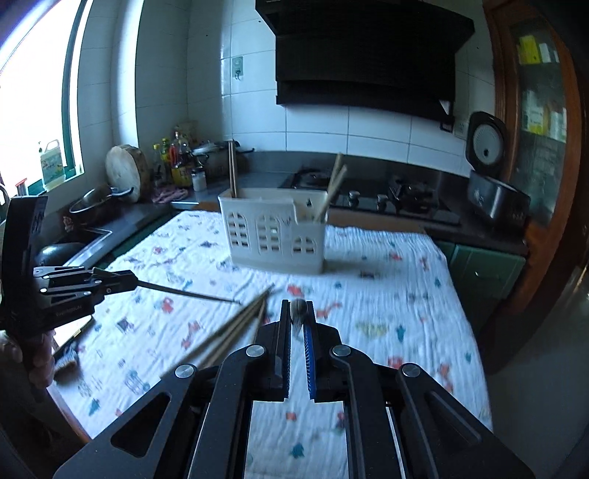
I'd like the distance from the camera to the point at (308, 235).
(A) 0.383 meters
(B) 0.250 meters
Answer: (A) 0.383 meters
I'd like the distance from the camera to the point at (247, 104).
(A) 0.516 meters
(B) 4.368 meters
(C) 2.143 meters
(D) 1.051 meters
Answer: (D) 1.051 meters
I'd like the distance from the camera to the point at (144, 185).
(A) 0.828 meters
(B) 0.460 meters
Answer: (A) 0.828 meters
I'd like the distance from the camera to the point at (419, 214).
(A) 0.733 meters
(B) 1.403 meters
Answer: (A) 0.733 meters
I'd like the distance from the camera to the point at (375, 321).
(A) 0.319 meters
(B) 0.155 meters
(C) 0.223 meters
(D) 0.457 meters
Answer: (A) 0.319 meters
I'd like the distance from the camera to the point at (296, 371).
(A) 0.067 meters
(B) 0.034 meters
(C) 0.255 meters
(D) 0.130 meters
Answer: (C) 0.255 meters
